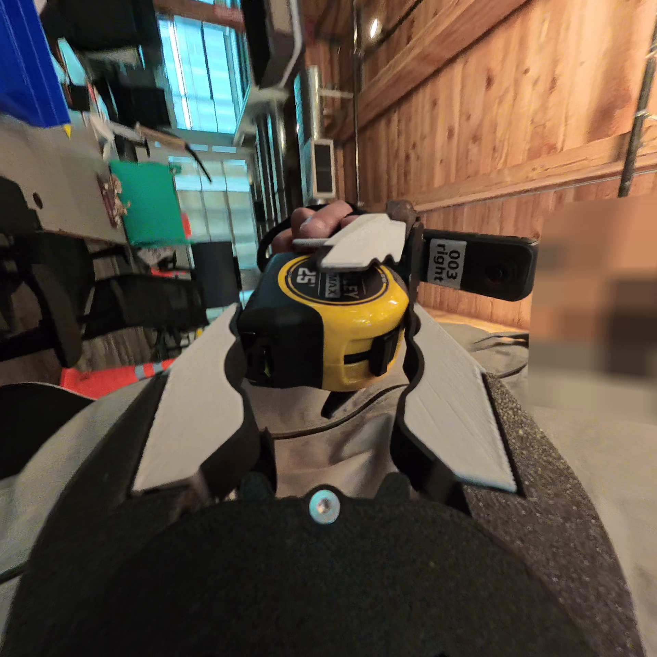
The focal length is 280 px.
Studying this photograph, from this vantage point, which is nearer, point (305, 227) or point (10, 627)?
point (10, 627)

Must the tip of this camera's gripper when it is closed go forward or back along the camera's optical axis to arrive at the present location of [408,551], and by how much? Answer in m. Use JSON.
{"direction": "back", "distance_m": 0.107}

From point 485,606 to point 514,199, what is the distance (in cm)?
293.0

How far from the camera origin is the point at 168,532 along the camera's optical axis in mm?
48

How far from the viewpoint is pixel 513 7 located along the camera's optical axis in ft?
6.623

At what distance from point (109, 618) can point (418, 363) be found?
0.296ft

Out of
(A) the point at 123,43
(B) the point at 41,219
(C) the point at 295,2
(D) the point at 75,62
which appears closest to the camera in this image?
(B) the point at 41,219

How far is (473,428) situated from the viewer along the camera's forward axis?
71mm

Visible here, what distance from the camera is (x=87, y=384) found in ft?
6.403

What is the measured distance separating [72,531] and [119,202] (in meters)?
1.693

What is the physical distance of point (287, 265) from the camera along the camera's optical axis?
5.56 inches

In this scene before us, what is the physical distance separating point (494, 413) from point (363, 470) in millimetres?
216

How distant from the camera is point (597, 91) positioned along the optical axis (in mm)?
1718

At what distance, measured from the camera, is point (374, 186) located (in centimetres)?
389.8

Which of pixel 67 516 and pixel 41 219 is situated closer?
pixel 67 516

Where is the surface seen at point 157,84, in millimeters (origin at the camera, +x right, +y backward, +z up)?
(-2988, -4828, 4276)

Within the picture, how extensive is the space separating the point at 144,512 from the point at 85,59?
195.76 inches

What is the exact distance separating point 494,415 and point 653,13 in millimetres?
2805

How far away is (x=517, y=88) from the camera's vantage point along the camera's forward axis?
211.7 centimetres

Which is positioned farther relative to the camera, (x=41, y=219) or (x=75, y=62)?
(x=75, y=62)

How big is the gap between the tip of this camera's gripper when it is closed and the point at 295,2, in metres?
1.059

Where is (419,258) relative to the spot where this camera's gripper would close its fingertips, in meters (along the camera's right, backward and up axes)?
(0.074, -0.074, 0.043)

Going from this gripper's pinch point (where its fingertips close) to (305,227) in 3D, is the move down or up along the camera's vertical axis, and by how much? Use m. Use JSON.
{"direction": "up", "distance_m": 0.051}

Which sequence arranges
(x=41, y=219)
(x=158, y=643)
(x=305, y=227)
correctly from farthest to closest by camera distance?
(x=41, y=219) → (x=305, y=227) → (x=158, y=643)

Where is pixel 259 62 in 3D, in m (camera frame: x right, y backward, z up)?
(-0.228, -0.911, 0.878)

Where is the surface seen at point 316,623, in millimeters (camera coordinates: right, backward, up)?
(-2, -39, -42)

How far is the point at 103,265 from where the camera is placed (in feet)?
9.477
